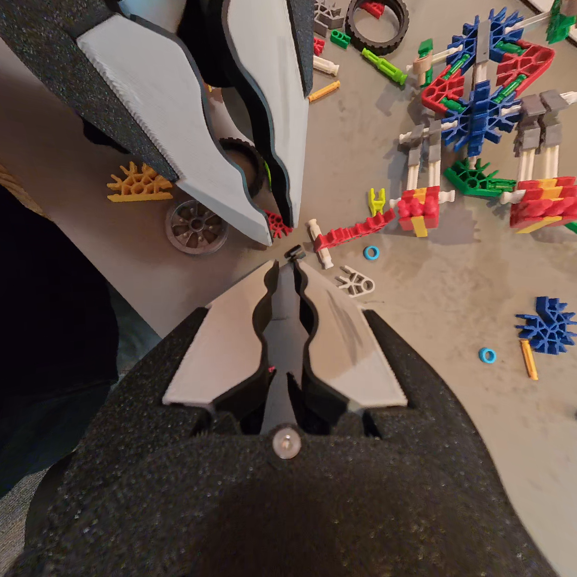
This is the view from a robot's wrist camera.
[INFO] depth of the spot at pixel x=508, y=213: 17 centimetres
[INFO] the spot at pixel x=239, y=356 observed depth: 8 centimetres
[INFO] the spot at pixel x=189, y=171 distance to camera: 9 centimetres
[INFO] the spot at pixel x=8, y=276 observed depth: 15 centimetres
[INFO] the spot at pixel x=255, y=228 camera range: 13 centimetres
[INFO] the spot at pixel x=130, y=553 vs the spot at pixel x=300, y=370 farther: the spot at pixel x=300, y=370
